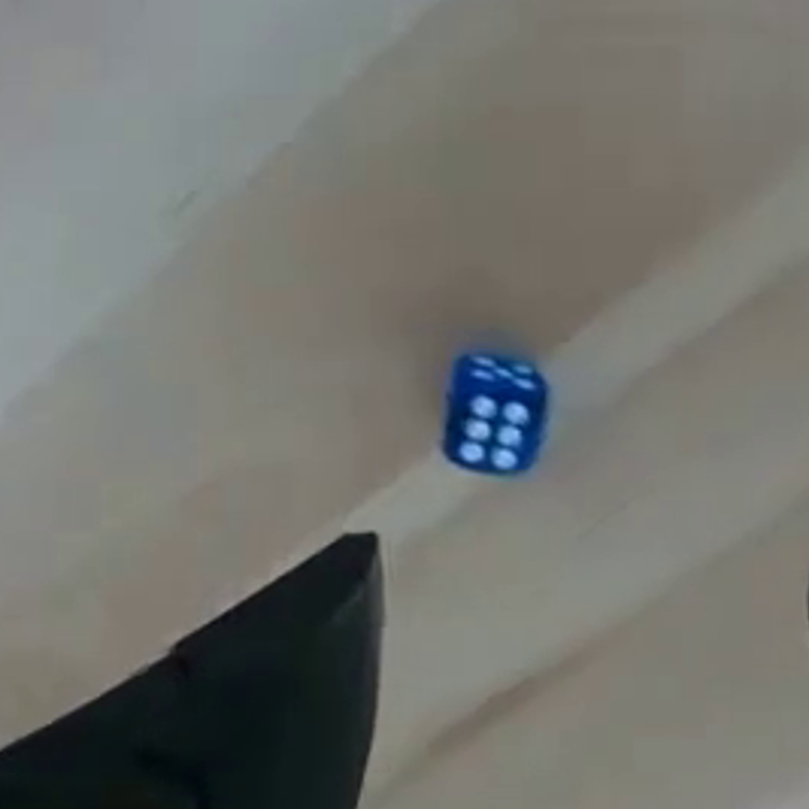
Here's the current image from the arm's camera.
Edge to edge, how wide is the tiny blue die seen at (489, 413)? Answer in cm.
1.4 centimetres
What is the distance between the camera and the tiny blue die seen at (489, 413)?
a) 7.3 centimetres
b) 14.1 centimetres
b) 14.1 centimetres
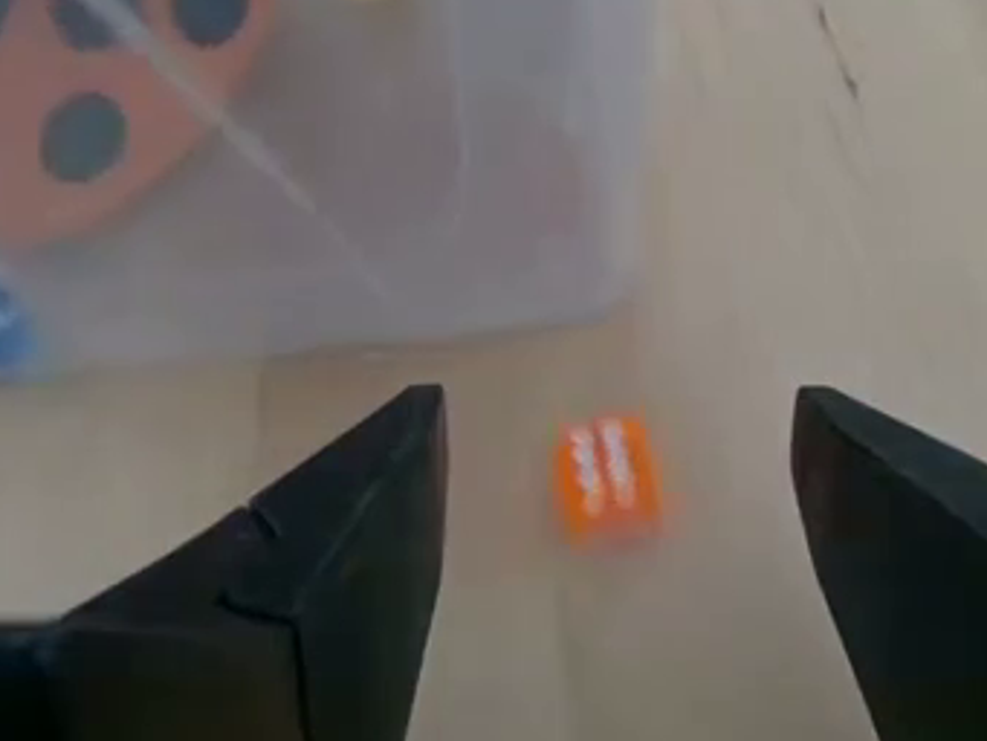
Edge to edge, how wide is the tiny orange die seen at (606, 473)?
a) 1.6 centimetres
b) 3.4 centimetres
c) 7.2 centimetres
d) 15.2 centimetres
a) 1.6 centimetres
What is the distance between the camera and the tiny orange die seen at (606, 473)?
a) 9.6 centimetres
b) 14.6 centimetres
b) 14.6 centimetres
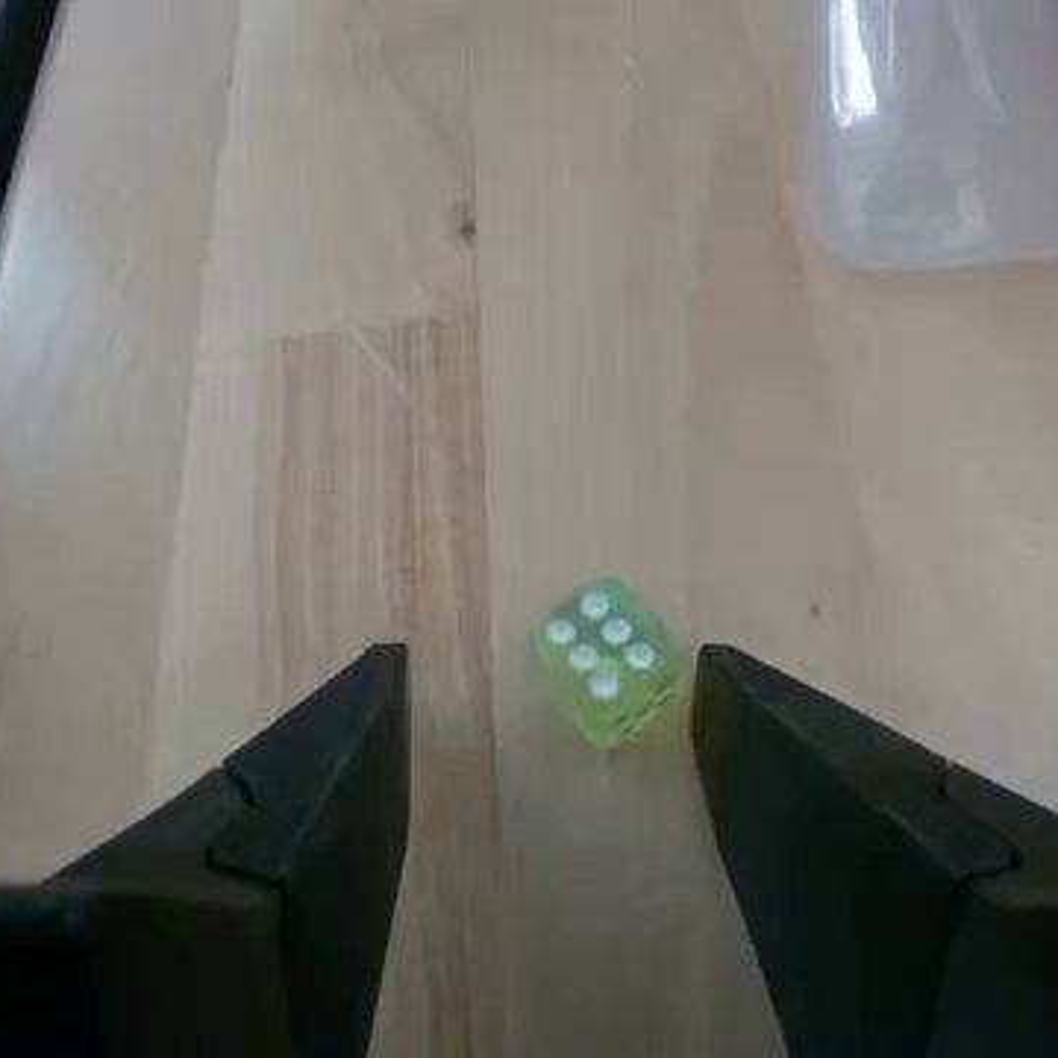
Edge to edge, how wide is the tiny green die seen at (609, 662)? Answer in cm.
1.5 centimetres
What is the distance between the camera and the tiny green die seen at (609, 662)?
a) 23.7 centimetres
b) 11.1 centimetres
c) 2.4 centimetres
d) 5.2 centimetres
b) 11.1 centimetres
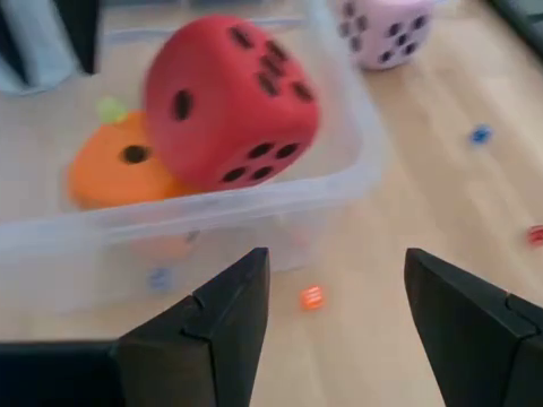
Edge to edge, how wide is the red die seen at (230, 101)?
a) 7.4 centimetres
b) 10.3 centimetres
b) 10.3 centimetres
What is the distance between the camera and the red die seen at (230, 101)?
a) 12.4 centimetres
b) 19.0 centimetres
b) 19.0 centimetres
